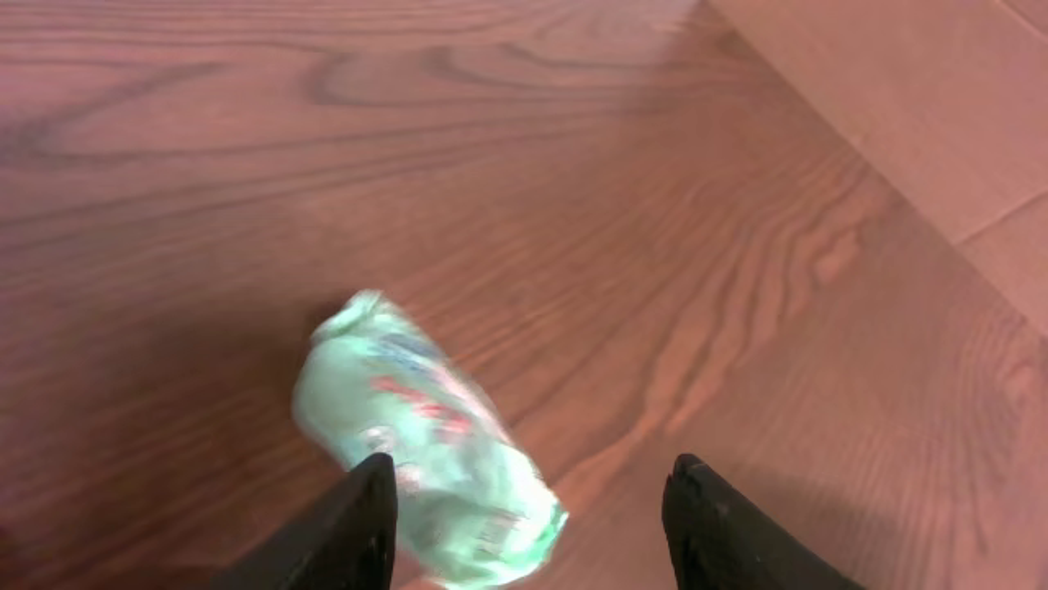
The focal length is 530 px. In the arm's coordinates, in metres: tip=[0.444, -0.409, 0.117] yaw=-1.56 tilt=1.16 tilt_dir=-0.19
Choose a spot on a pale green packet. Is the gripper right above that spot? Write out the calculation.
Pale green packet: pixel (387, 400)
Going straight down, the gripper lands at: (379, 587)
Offset right in the image ≈ -0.016 m
Offset up in the image ≈ 0.045 m
Image right, in the arm's axes = (cos(yaw), sin(yaw)) = (cos(-1.56), sin(-1.56)) = (0.011, -1.000)
Image up, in the arm's axes = (-sin(yaw), cos(yaw)) = (1.000, 0.011)
Move = offset right × image right + offset up × image up = -0.016 × (0.011, -1.000) + 0.045 × (1.000, 0.011) = (0.045, 0.016) m
New position = tip + move = (0.444, -0.409) + (0.045, 0.016) = (0.489, -0.393) m
Distance to move = √(0.045² + 0.016²) = 0.048 m
Lined up (within 0.02 m)? 0.048 ≥ 0.02, so no
